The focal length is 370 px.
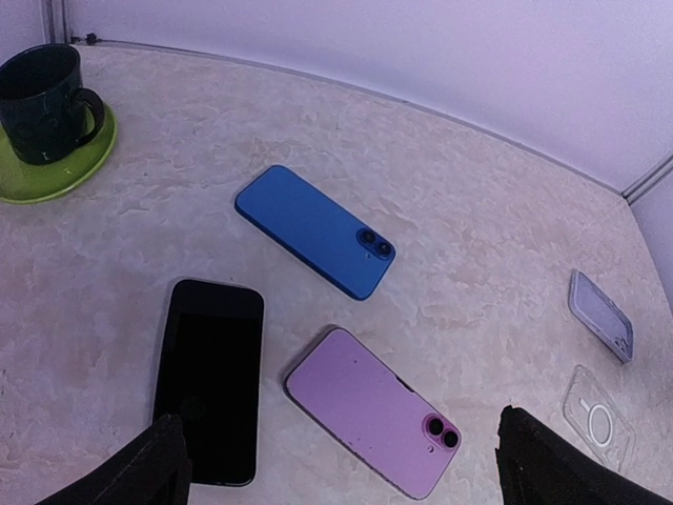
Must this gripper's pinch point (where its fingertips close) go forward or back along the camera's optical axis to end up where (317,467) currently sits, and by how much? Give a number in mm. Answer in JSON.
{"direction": "forward", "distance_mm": 141}

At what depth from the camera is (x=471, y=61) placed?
0.475 m

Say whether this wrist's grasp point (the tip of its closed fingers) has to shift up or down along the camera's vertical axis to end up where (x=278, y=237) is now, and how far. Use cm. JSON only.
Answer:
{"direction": "up", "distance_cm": 6.4}

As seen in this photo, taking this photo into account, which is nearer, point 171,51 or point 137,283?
point 137,283

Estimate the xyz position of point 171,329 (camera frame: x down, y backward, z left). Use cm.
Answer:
(5.5, -24.5, 11.9)

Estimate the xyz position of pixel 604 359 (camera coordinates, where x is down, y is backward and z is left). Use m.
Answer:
(0.140, -0.391, -0.352)

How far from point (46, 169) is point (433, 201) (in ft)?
1.341

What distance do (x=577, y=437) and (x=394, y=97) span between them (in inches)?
20.73

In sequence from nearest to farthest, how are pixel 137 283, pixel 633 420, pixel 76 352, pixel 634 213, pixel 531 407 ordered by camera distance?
pixel 76 352 < pixel 137 283 < pixel 531 407 < pixel 633 420 < pixel 634 213

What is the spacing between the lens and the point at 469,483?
26.0 centimetres

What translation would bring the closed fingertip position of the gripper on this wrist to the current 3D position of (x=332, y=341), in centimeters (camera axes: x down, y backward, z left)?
(1.7, -18.8, 0.5)

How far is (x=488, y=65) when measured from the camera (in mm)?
477

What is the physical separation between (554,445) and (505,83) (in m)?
0.577

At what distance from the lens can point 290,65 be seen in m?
0.480

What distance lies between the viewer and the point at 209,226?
30.3cm

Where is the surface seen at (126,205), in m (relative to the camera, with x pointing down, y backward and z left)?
(-0.041, -0.284, 0.182)

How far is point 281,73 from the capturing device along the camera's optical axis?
1.459 ft

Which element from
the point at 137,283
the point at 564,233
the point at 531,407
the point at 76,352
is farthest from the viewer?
the point at 564,233

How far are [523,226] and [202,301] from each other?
0.405m

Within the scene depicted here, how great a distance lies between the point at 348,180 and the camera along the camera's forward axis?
38.4 centimetres

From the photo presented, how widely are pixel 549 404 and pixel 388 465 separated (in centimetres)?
20.2

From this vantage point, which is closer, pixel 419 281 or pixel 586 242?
pixel 419 281

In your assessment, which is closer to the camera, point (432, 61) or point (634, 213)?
point (432, 61)

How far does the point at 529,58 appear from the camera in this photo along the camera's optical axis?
45.8 centimetres

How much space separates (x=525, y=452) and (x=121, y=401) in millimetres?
244

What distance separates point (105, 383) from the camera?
0.700 ft

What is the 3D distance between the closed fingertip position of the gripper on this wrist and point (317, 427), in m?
0.174
